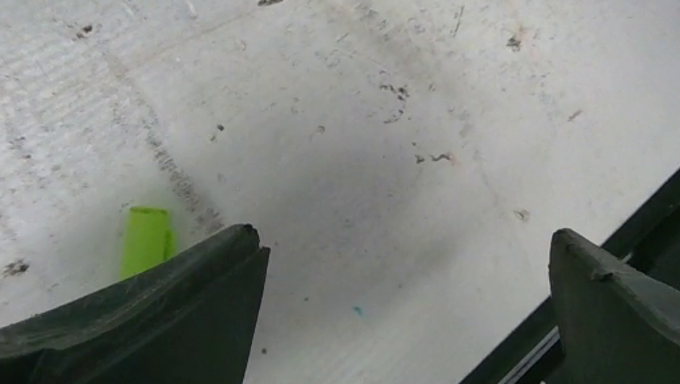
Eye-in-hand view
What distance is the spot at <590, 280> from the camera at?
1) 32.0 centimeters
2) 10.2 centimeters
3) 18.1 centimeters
2) 10.2 centimeters
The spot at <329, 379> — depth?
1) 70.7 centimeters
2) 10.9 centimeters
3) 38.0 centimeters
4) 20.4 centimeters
4) 20.4 centimeters
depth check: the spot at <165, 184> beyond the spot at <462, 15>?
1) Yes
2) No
2) No
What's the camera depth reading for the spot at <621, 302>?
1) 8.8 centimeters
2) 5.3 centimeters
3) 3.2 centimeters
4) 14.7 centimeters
1) 8.8 centimeters
